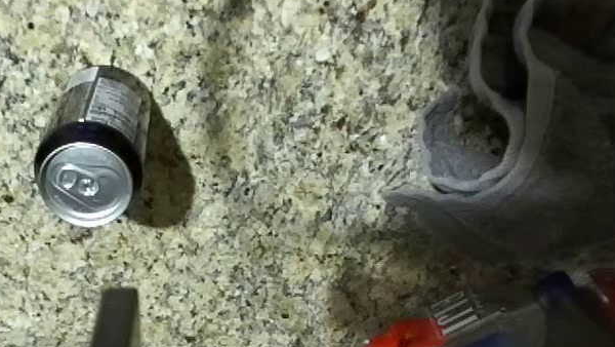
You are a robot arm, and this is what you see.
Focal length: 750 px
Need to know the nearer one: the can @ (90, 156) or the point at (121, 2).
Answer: Looks like the can @ (90, 156).
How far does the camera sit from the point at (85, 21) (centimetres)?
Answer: I'd say 49.9 centimetres.
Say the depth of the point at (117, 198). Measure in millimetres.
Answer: The depth is 429 millimetres.
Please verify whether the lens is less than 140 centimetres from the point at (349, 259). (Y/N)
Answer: Y
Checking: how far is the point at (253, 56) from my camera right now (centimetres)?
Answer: Roughly 52.9 centimetres from the viewpoint.
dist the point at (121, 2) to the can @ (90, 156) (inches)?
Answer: Just about 5.2 inches.
